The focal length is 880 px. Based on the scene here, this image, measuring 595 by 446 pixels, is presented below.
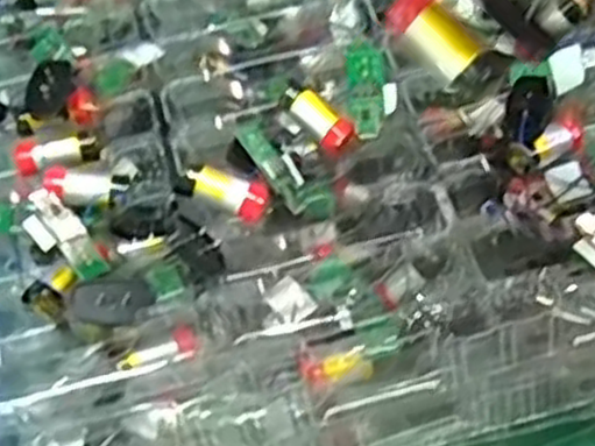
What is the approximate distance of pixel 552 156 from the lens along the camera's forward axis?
38.6cm

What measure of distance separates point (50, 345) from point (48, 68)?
12.5 centimetres

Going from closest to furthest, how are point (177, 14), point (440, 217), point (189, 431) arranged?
point (189, 431) < point (440, 217) < point (177, 14)

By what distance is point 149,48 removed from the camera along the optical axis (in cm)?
44.3

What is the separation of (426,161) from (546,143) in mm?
58

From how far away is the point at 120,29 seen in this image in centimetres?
44.6

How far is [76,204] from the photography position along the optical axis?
386 mm

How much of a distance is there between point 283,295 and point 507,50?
0.569 feet

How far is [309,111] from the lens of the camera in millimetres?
387

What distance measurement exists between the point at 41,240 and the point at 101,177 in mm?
38

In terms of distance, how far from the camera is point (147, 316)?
0.36 metres

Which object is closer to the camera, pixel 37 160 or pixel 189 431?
pixel 189 431

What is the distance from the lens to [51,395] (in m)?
0.36

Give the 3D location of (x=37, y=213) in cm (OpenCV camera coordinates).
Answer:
(-10.8, -0.4, 37.1)

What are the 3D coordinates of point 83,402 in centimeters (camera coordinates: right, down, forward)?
(-8.4, 7.0, 35.4)

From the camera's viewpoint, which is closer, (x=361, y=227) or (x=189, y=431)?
(x=189, y=431)

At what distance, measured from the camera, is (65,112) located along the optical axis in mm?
412

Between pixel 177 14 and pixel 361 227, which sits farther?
pixel 177 14

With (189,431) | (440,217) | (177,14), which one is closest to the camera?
(189,431)

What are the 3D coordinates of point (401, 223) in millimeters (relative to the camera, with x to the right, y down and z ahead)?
(46, 0, 386)

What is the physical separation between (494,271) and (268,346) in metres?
0.10

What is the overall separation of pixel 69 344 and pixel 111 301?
0.120 feet

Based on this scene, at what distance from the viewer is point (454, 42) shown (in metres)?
0.24
